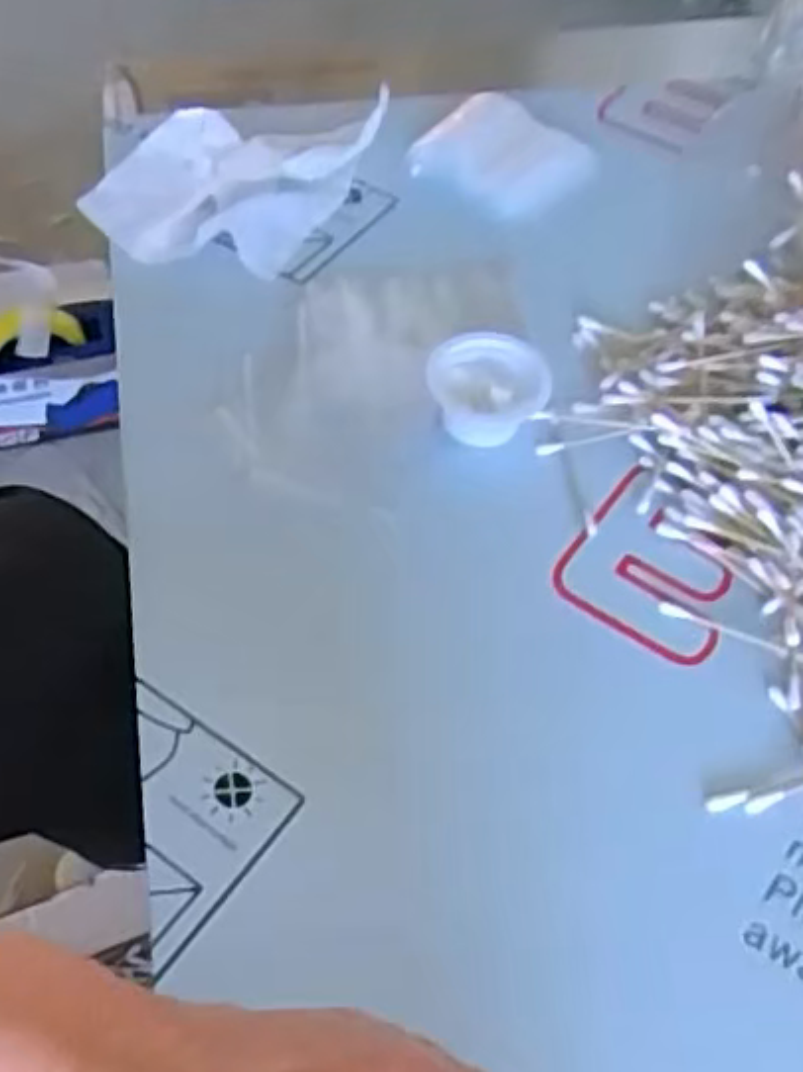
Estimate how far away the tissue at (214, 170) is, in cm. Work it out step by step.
Edges: (77, 206), (355, 172)
Actual size ~ 14.5 cm
Apparent size = sqrt((355 - 77)**2 + (206 - 172)**2) = 280 px
Focal length ~ 1150 px
Depth = focal length * actual size / apparent size = 1150 * 14.5 / 280 = 59.6 cm
